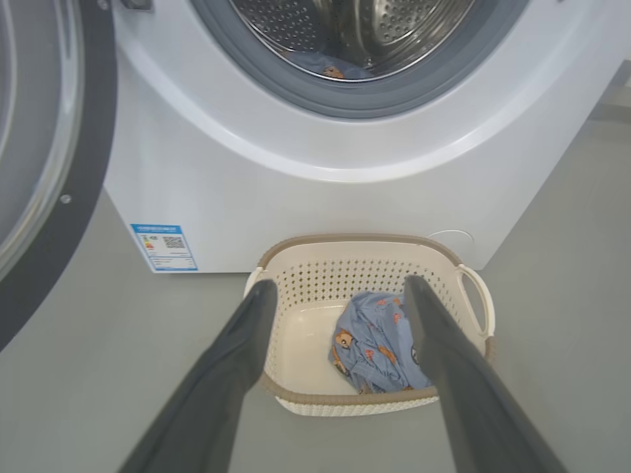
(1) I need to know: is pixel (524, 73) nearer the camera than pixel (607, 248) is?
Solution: yes
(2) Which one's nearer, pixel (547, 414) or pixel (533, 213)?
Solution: Between pixel (547, 414) and pixel (533, 213), the one that comes first in depth is pixel (547, 414).
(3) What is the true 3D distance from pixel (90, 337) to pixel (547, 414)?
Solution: As the crow flies, pixel (90, 337) to pixel (547, 414) is 62.1 cm.
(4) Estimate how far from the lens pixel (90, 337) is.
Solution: Looking through the camera, pixel (90, 337) is about 46.1 cm away.
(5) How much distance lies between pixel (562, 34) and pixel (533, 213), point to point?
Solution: A straight line from pixel (562, 34) to pixel (533, 213) would be 48.0 cm long.
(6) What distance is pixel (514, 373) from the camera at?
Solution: Relative to the camera, pixel (514, 373) sits at a depth of 42.7 cm.
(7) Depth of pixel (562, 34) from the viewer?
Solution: Relative to the camera, pixel (562, 34) sits at a depth of 27.4 cm.
